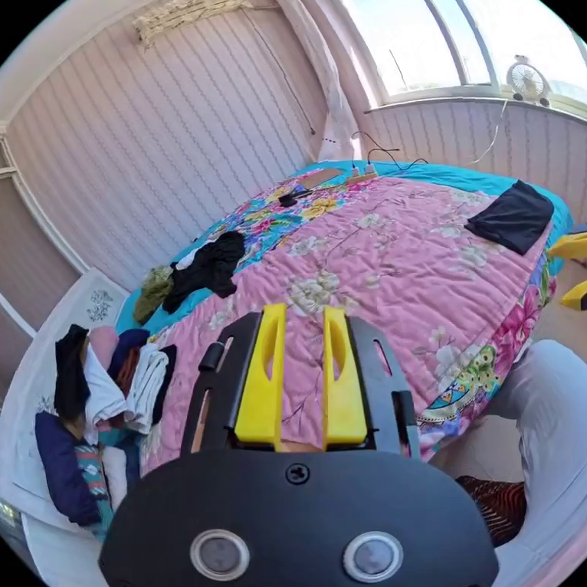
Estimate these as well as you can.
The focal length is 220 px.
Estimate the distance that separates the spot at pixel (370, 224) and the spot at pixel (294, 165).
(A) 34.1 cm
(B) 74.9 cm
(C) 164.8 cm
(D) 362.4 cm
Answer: C
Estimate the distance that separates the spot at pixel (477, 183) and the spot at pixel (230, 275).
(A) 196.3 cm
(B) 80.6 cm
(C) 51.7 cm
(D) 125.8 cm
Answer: D
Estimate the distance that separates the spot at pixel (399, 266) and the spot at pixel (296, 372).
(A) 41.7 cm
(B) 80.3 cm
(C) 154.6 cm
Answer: A
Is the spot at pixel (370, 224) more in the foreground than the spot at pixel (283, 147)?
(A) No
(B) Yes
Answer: B
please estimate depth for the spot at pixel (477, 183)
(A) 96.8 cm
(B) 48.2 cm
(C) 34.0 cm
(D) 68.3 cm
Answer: D
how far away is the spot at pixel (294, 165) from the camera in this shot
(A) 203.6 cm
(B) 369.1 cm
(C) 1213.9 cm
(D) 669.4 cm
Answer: A
